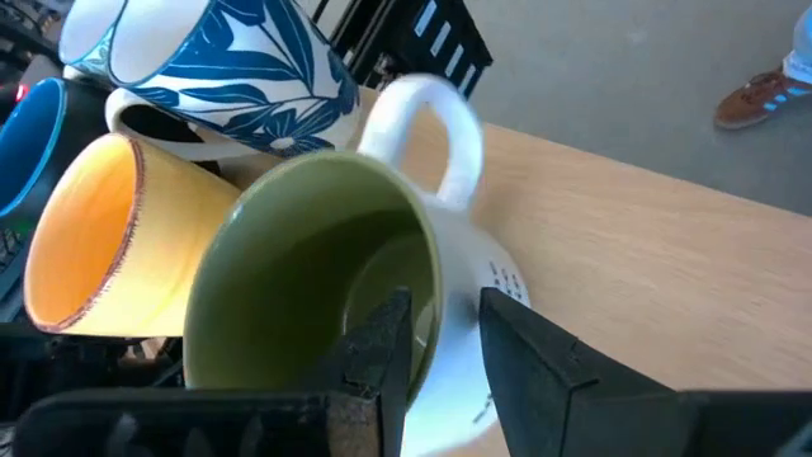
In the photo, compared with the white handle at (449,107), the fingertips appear lower.
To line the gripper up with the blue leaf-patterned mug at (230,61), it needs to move 86 mm to the left.
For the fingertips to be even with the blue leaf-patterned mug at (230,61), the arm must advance 90 mm.
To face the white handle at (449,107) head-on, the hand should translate 4 mm to the right and 48 mm up.
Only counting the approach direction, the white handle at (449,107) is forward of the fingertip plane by 53 mm.
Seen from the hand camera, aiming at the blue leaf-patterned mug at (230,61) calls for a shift up.
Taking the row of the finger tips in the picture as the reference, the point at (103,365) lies below it.
